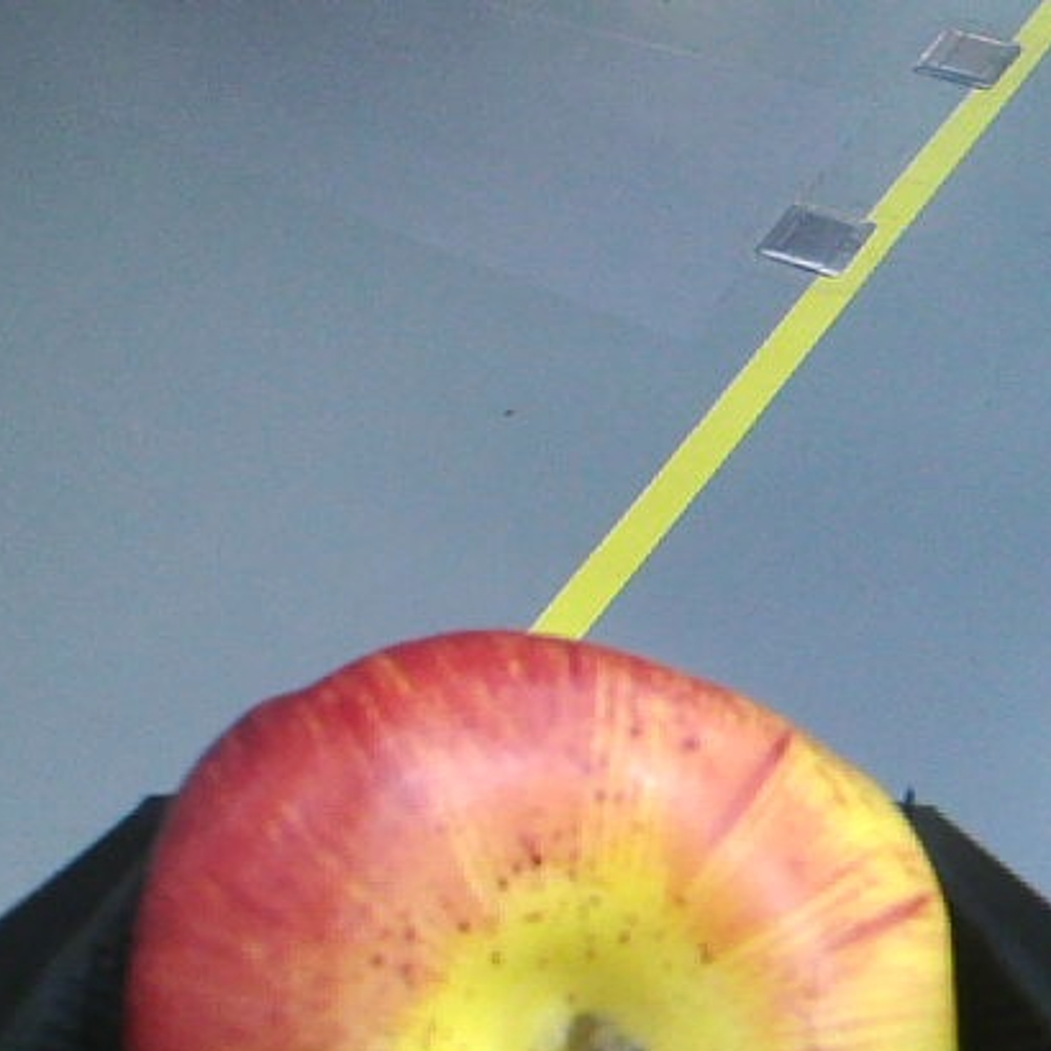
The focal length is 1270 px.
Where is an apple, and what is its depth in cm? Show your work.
Pixel: (524, 934)
Endpoints: (137, 931), (947, 931)
Apparent size = 947 - 137 = 810 px
Physical size ≈ 6.0 cm
Distance = focal length × physical size / apparent size = 1270 × 6.0 / 810 = 9.4 cm
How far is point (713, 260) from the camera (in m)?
1.675
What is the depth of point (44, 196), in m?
1.950
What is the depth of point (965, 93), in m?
1.824
